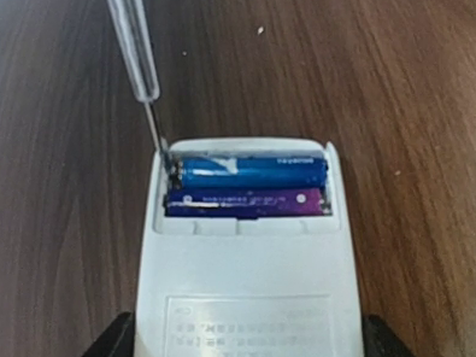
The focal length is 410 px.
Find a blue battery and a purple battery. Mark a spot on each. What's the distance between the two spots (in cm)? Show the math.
Blue battery: at (292, 171), depth ≈ 11.3 cm
Purple battery: at (236, 204), depth ≈ 10.6 cm
Difference in the image plane ≈ 1.7 cm
Depth difference = 11.3 - 10.6 = 0.7 cm
Straight-line distance = √(difference in the image plane² + depth difference²) = √(1.7² + 0.7²) = 1.8 cm
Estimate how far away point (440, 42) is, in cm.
12.3
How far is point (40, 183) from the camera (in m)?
0.217
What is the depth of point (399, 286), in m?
0.098
